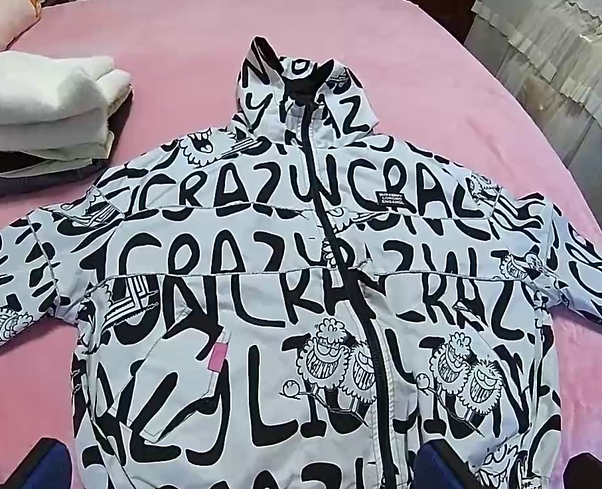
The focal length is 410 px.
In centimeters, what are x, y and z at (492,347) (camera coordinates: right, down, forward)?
(23.3, 11.1, 44.9)

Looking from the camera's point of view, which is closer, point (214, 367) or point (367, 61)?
point (214, 367)

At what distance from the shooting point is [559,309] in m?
0.510

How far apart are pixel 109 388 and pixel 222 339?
0.131m

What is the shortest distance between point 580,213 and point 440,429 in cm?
57.4

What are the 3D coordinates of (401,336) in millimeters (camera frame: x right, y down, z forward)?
(109, 94, 425)

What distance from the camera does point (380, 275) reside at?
51.1 cm

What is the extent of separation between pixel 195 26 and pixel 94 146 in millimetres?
691

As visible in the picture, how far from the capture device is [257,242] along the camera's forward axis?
1.669 feet

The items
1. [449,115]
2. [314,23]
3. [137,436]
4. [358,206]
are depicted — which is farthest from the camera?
[314,23]

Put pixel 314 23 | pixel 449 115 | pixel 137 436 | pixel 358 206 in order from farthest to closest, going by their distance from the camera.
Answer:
pixel 314 23, pixel 449 115, pixel 358 206, pixel 137 436

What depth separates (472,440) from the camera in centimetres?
37.4

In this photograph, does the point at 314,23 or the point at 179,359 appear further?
the point at 314,23

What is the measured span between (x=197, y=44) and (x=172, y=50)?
6.5 cm

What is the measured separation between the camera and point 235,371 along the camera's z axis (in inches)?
15.80

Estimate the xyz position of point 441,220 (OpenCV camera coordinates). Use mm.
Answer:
(206, -41, 586)

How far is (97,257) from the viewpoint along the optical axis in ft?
1.458

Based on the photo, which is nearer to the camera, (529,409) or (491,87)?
(529,409)

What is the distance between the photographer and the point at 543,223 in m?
0.583

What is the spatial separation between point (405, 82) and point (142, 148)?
0.592m

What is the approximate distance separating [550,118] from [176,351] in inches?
60.69

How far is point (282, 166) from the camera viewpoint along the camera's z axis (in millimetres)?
596

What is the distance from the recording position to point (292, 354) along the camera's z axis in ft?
1.335
